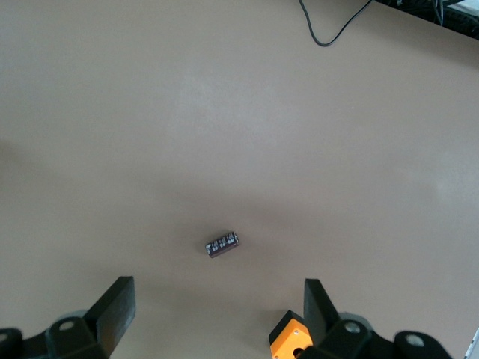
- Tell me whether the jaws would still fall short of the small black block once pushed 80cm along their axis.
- no
